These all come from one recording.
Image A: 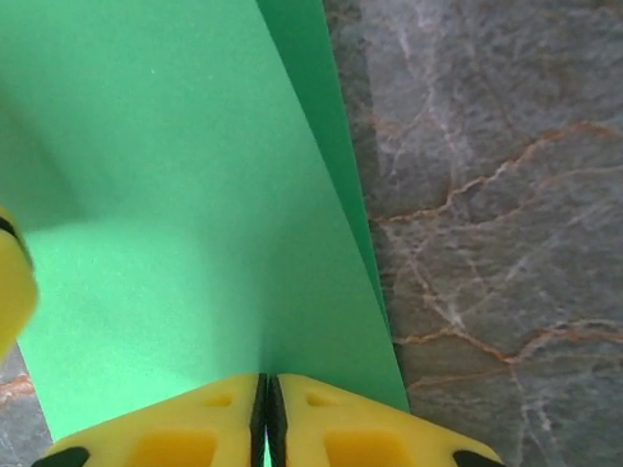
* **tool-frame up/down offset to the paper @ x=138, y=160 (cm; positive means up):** 4
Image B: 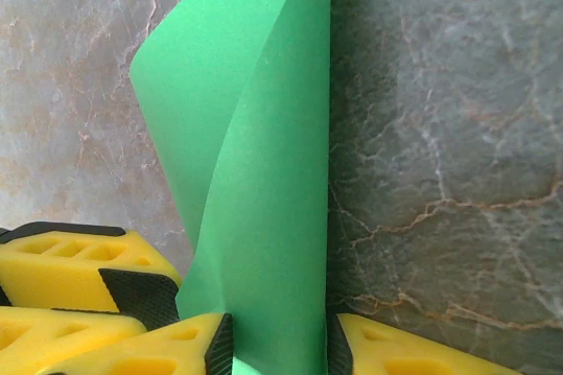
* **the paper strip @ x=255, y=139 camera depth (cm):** 7
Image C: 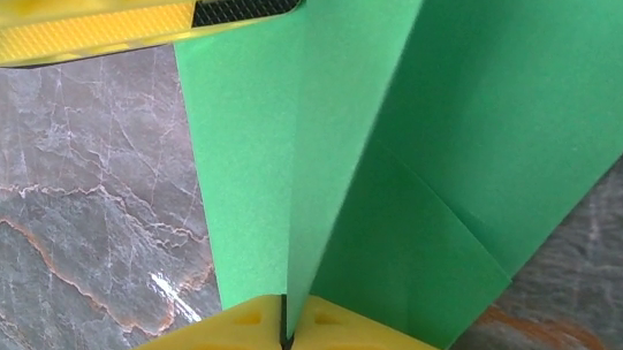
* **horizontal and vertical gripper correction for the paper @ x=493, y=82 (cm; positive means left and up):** [-3, 5]
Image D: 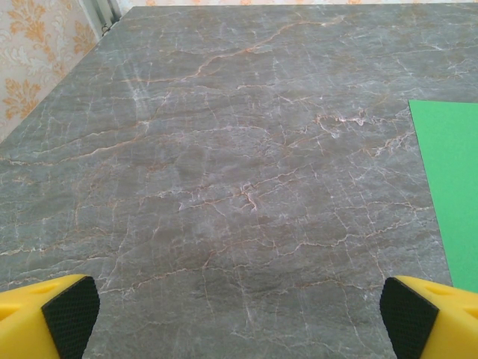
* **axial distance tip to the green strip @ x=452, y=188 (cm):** 10
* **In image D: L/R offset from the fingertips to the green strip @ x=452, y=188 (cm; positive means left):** -13
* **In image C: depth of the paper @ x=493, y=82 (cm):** 7
